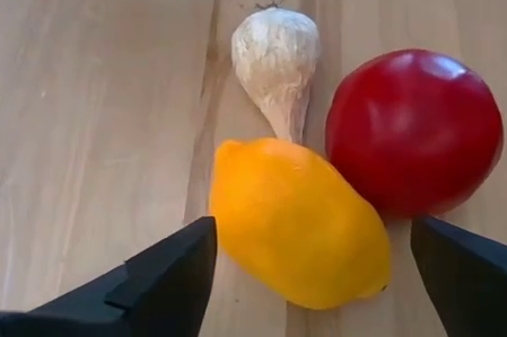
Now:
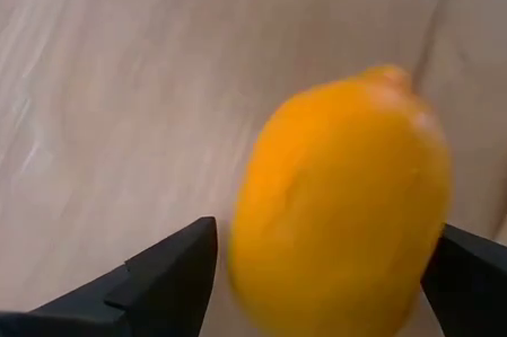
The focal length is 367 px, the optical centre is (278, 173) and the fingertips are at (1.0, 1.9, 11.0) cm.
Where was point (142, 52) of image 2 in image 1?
[25, 38]
